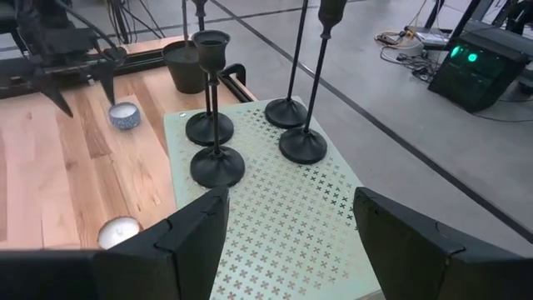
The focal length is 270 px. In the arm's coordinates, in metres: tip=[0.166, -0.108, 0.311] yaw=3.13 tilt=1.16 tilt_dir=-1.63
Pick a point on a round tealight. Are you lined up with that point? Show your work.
Round tealight: pixel (121, 228)
Where the gripper would land if lowered vertically: below the image
Offset right in the image ≈ -0.201 m
Offset up in the image ≈ 0.142 m
Image right, in the arm's axes = (cos(yaw), sin(yaw)) = (cos(3.13), sin(3.13)) = (-1.000, 0.012)
Image up, in the arm's axes = (-sin(yaw), cos(yaw)) = (-0.012, -1.000)
Move = offset right × image right + offset up × image up = -0.201 × (-1.000, 0.012) + 0.142 × (-0.012, -1.000) = (0.199, -0.144) m
Goal = tip + move = (0.166, -0.108) + (0.199, -0.144) = (0.365, -0.252) m
Distance to move = √(0.199² + (-0.144)²) = 0.246 m
Lined up (within 0.02 m)? 0.246 ≥ 0.02, so no
